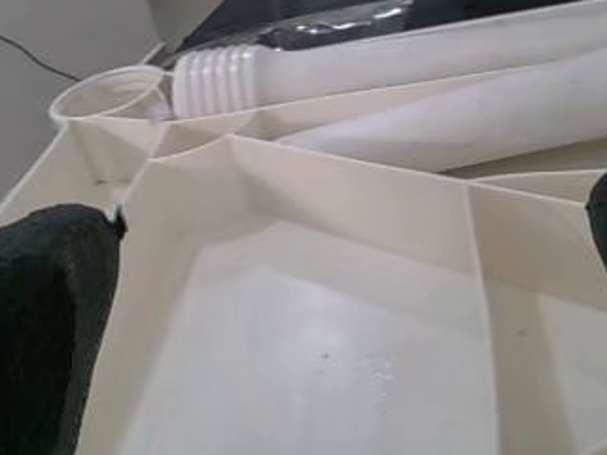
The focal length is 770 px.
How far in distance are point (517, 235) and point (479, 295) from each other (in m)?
0.018

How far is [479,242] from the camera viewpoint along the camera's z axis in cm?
19.6

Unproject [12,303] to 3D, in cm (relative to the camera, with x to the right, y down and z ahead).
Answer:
(-2.8, 0.7, 7.5)

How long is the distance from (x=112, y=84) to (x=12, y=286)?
0.817 feet

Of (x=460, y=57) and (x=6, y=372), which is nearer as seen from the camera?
(x=6, y=372)

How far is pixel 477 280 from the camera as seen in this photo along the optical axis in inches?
7.65

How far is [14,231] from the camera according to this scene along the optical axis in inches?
3.36

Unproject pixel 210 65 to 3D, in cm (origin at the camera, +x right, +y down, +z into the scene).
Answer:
(-3.3, -5.9, 27.4)

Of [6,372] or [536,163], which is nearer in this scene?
[6,372]

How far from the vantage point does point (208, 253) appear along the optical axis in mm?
238

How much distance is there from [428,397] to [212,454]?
0.049 metres

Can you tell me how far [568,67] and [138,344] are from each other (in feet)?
0.467

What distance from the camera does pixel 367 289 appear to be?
0.210 meters

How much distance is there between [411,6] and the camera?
0.376 metres

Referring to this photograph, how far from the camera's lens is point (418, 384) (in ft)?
0.586

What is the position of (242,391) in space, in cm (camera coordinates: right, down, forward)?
(-1.4, 3.9, 18.6)

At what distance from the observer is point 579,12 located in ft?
0.785

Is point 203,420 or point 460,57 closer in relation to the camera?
point 203,420

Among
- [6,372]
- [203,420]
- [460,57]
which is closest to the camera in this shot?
[6,372]

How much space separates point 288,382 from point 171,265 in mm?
65

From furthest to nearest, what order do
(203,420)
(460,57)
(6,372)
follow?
(460,57) → (203,420) → (6,372)

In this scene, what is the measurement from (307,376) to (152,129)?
0.384 feet

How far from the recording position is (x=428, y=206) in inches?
7.89
